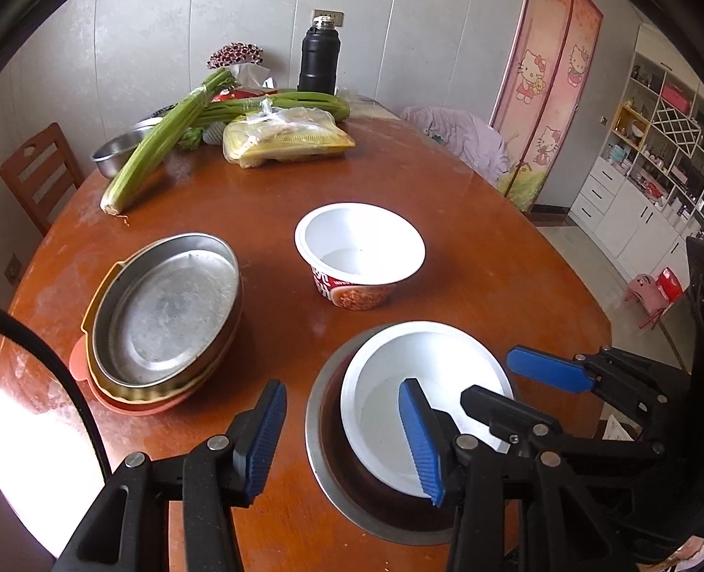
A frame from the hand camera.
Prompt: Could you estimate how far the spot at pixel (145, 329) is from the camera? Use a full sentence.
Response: Seen from the camera, the spot at pixel (145, 329) lies at a depth of 18.7 centimeters.

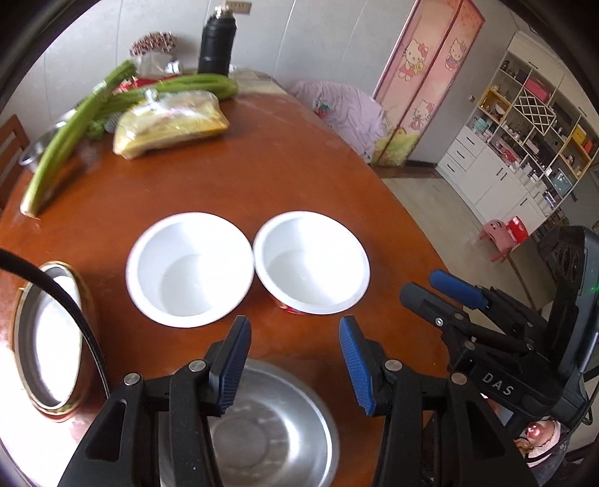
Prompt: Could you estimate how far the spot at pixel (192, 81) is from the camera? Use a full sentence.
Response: Seen from the camera, the spot at pixel (192, 81) lies at a depth of 39.0 centimeters.

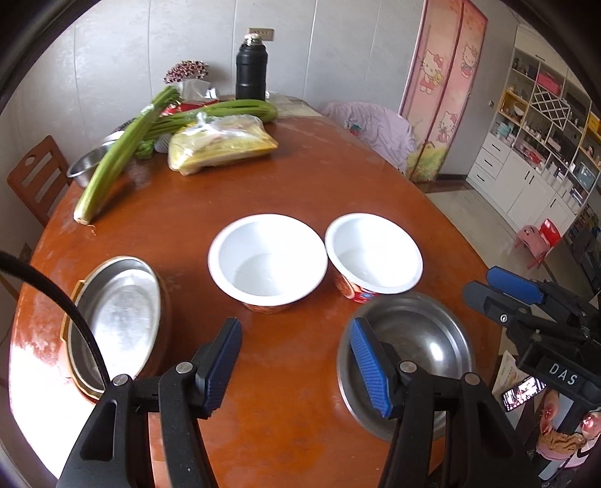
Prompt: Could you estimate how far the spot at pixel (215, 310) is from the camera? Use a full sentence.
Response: Seen from the camera, the spot at pixel (215, 310) lies at a depth of 22.5 centimeters.

